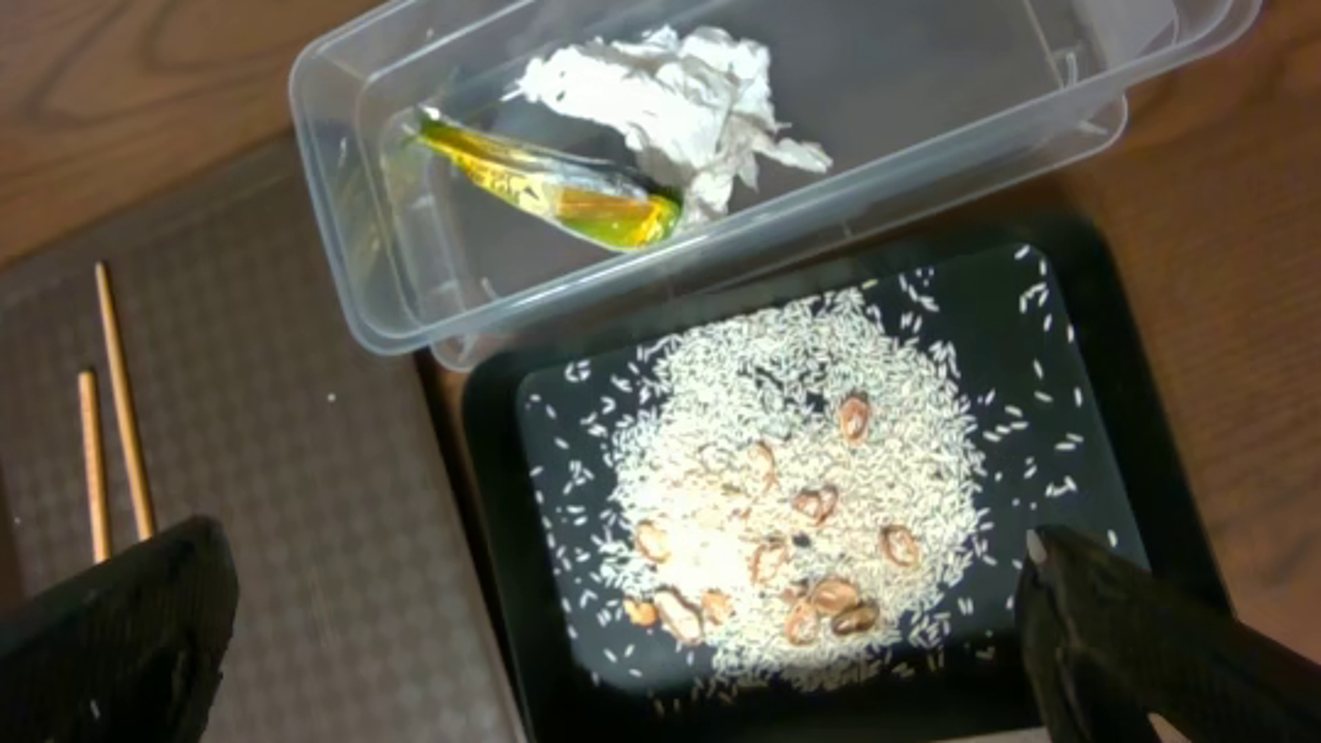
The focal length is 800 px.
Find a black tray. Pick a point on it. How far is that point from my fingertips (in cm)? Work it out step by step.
Where the fingertips would meet: at (613, 593), depth ≈ 9.5 cm
Black tray: at (969, 700), depth ≈ 32.7 cm
Forward = object depth - fingertip depth = 32.7 - 9.5 = 23.2 cm
Right of the fingertips ≈ 14.7 cm
Down from the fingertips ≈ 13.0 cm
Distance = √(forward² + right² + down²) = √(23.2² + 14.7² + 13.0²) = 30.4 cm
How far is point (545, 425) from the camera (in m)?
0.384
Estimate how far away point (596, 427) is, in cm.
37.7
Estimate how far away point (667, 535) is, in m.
0.364
